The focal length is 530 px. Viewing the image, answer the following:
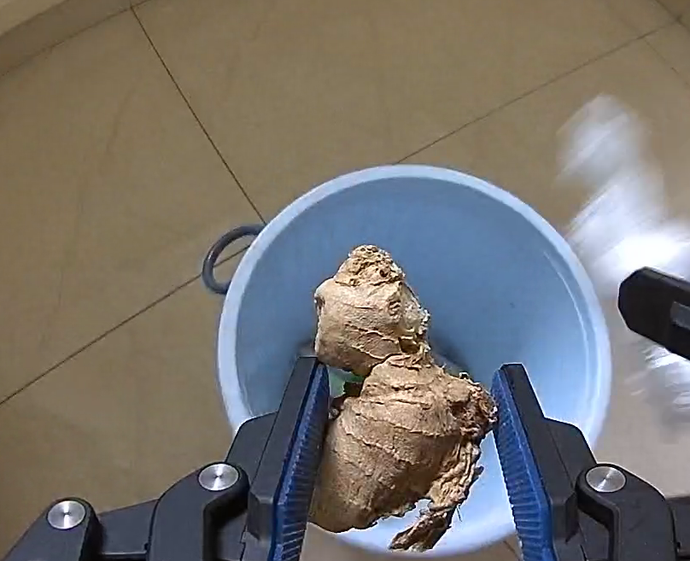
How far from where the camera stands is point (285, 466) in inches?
3.17

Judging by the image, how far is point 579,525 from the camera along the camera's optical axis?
65 mm

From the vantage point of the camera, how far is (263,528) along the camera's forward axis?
0.069 metres

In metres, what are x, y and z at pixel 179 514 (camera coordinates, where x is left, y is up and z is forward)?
(0.024, -0.033, 0.068)

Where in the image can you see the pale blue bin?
(270, 277)

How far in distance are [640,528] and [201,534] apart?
5.7cm

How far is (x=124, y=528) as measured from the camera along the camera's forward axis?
0.229ft

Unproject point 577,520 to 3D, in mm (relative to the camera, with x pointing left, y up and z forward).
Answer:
(-31, -35, 66)

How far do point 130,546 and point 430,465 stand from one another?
0.059 m

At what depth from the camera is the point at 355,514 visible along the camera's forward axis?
101 millimetres

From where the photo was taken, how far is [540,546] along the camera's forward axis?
6.5cm

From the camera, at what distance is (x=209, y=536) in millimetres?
65

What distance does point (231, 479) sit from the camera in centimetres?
7.7
